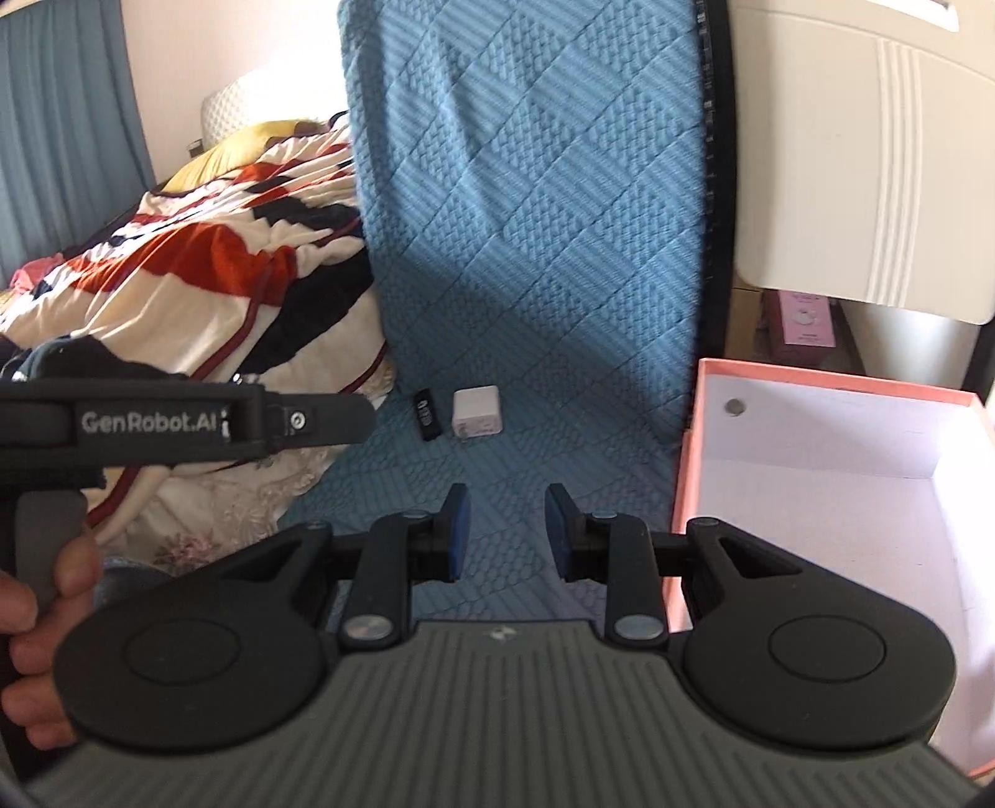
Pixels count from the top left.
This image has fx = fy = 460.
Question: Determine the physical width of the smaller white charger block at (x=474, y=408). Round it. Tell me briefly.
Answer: The smaller white charger block at (x=474, y=408): about 2 in.

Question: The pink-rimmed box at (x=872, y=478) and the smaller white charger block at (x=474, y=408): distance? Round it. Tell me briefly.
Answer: About 17 in.

